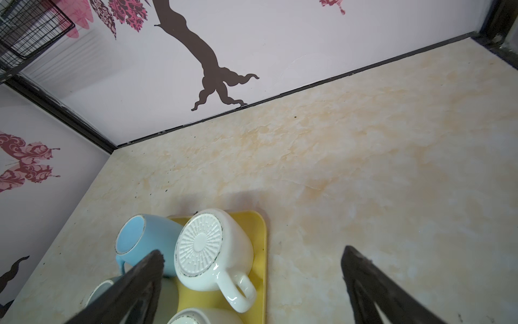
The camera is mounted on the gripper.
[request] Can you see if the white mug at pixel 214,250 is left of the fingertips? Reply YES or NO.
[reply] YES
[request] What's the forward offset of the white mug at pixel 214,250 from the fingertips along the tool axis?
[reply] I'd say 87mm.
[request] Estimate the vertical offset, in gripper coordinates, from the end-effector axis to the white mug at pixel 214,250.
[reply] You'd move 111mm down.
